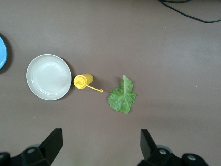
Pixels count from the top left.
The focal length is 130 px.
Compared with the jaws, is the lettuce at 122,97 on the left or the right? right
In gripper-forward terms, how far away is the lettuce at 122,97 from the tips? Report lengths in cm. 41.0
